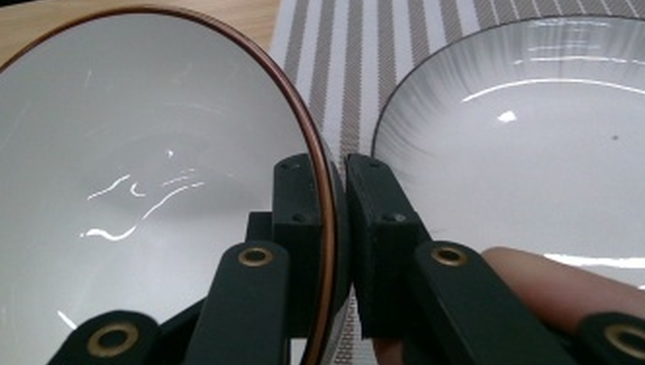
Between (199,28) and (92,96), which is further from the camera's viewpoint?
(92,96)

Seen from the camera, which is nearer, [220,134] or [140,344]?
[140,344]

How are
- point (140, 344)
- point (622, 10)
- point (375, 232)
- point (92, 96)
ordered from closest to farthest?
1. point (140, 344)
2. point (375, 232)
3. point (92, 96)
4. point (622, 10)

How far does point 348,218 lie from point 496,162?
153 mm

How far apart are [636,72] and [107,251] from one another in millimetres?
269

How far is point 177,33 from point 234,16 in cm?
24.8

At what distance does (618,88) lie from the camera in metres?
0.23

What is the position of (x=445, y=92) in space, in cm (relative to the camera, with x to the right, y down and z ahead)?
(6.8, -5.0, 23.7)

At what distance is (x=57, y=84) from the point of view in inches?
6.08

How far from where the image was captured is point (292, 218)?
0.08 metres

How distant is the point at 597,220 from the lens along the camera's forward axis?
195 millimetres

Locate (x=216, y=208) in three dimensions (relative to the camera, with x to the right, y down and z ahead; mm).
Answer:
(-43, 11, 171)

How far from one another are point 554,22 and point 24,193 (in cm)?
27.2

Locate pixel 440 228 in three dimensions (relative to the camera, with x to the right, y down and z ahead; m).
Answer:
(0.055, 0.021, 0.203)

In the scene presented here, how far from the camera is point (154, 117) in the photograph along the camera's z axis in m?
0.17

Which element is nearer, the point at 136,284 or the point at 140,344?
the point at 140,344

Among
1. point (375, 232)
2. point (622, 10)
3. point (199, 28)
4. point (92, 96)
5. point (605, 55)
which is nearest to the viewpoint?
point (375, 232)

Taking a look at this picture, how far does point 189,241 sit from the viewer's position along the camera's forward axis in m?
0.17

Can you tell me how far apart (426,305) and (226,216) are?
0.378 feet

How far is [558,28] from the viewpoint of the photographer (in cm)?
23.1

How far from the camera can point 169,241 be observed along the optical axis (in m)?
0.17

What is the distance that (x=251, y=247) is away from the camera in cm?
7.3

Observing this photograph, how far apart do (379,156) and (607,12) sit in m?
0.19
